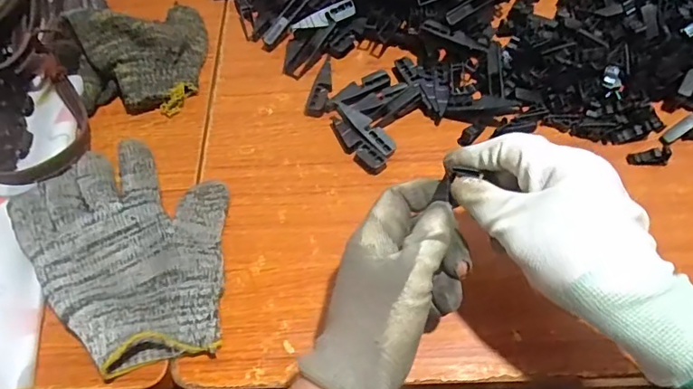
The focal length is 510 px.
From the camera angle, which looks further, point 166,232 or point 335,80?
point 335,80

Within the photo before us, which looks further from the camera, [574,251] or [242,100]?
[242,100]

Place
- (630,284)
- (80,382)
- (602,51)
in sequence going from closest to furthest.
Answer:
1. (630,284)
2. (80,382)
3. (602,51)

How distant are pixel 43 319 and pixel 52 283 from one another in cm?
2.7

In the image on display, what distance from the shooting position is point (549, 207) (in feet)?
0.878

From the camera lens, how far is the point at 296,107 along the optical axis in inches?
18.39

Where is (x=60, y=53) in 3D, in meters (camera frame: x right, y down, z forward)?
(-0.255, -0.125, 0.453)

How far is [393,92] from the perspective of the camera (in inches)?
18.17

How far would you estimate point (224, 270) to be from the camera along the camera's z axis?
386mm

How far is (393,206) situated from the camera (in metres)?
0.332

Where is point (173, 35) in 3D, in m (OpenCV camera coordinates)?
(-0.164, -0.150, 0.480)

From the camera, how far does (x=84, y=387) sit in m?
0.352

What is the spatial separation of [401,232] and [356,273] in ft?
0.143

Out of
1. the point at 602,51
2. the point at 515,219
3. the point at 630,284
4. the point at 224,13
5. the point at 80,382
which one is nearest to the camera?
the point at 630,284

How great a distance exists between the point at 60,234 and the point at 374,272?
25.2cm

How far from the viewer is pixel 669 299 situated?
0.809 feet

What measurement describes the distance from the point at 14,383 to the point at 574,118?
0.473 m

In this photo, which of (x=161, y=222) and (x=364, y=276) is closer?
(x=364, y=276)

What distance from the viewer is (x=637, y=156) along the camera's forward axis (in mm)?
420

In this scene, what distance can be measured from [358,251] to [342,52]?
0.835ft

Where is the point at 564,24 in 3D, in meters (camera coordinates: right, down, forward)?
(0.200, -0.156, 0.468)

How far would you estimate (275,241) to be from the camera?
400 millimetres

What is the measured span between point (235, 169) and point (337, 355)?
208mm
